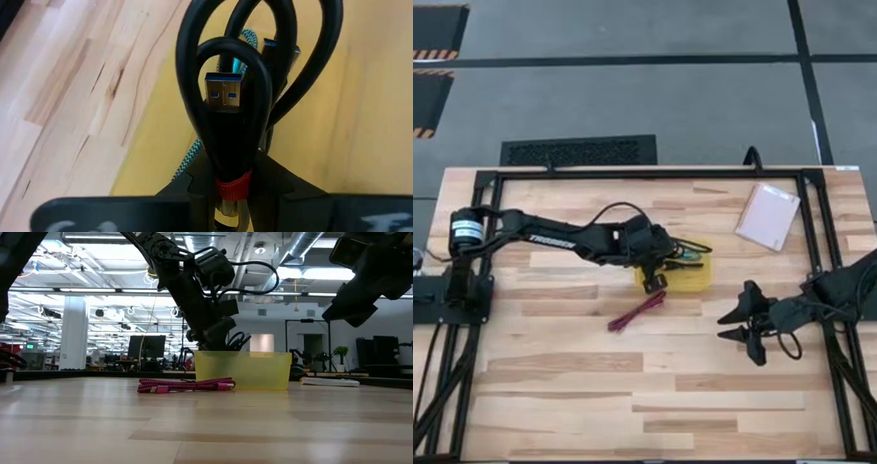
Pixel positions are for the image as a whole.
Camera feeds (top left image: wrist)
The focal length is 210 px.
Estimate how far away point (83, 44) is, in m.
0.200
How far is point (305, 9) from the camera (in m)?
0.177
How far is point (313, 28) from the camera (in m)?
0.170
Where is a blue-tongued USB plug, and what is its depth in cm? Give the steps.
Location: (224, 92)
Edge pixels: (224, 73), (224, 110)
Size in pixels = 110 - 73 = 37 px
True size ~ 1.5 cm
Depth = focal length * true size / size in pixels = 210 * 1.5 / 37 = 8.5 cm
